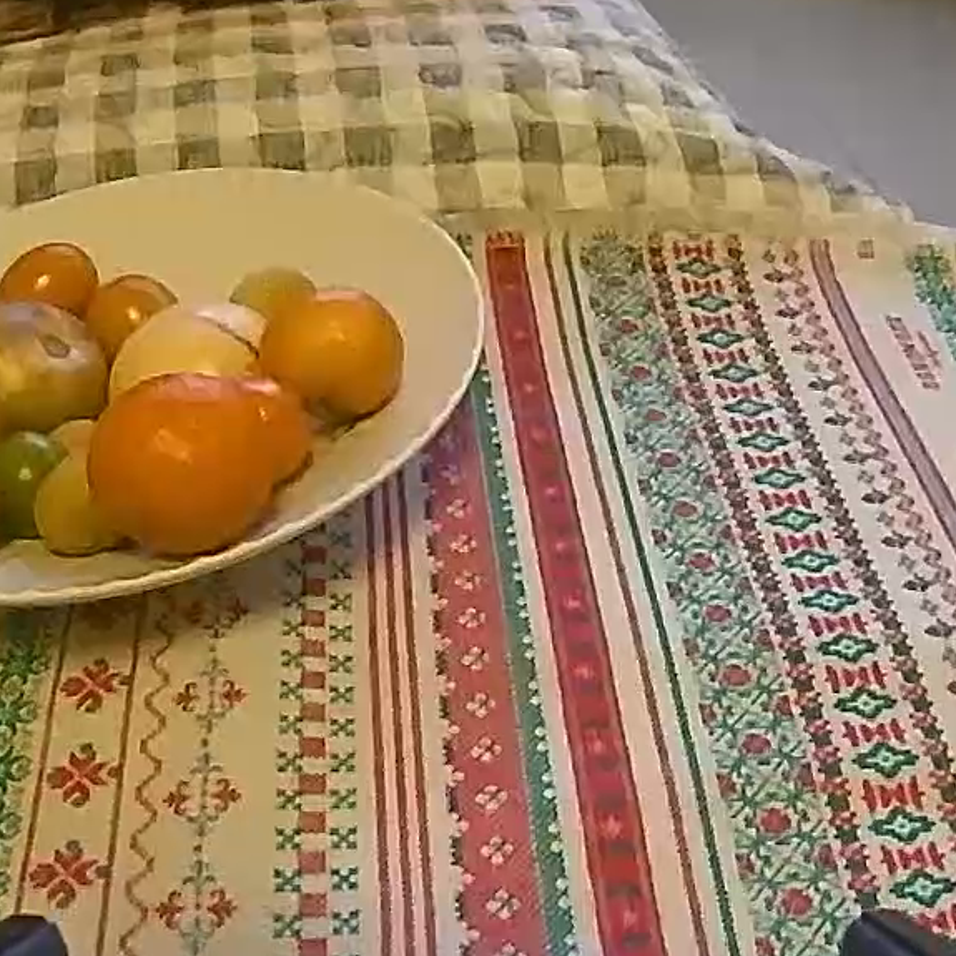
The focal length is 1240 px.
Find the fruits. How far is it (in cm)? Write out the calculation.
Pixel: (177, 463)
Edges: (90, 483), (270, 445)
Apparent size = √((270 − 90)² + (483 − 445)²) = 184 px
Actual size ≈ 3.9 cm
Depth = focal length × actual size / apparent size = 1240 × 3.9 / 184 = 26.3 cm
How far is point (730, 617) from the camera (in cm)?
29.8
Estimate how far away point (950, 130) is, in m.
1.377
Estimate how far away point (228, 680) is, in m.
0.284
